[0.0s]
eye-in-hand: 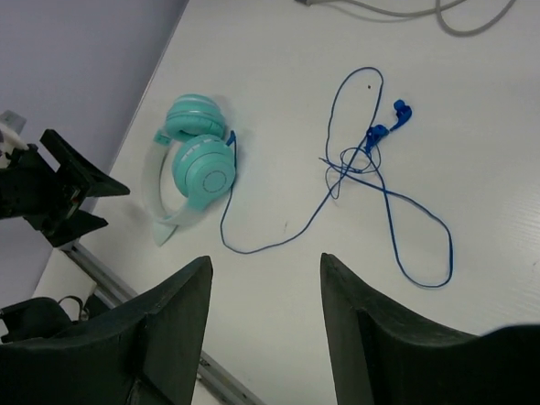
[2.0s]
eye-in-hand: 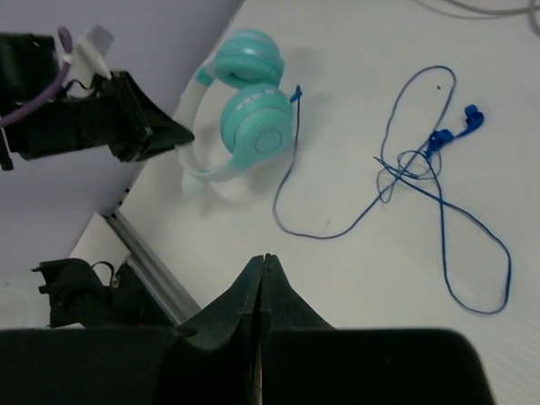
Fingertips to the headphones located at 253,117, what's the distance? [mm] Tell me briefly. The distance separating the headphones located at 253,117 from the fingertips is 270mm.
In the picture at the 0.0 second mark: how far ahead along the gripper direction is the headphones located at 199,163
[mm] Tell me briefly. Along the tool axis, the headphones located at 199,163 sits beyond the tool tip by 259mm.
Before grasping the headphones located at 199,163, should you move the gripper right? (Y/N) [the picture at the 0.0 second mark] N
